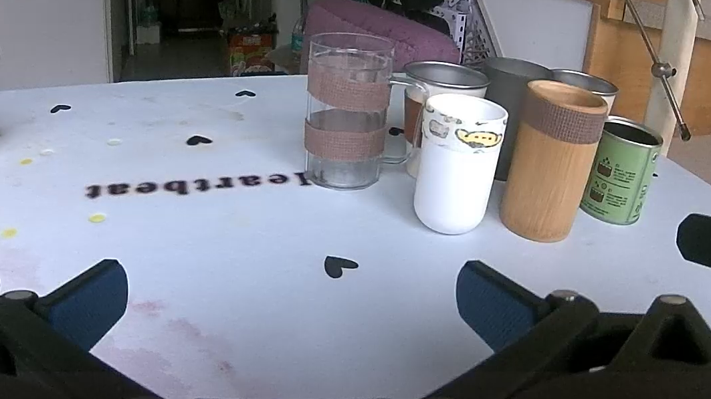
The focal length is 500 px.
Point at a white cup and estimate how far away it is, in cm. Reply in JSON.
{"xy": [461, 126], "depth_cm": 32.1}
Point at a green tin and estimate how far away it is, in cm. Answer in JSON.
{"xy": [625, 160], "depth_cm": 35.6}
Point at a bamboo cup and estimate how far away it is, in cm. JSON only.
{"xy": [562, 120], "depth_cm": 31.5}
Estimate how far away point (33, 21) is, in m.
2.496
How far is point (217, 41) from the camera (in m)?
4.019
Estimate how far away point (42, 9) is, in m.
2.485
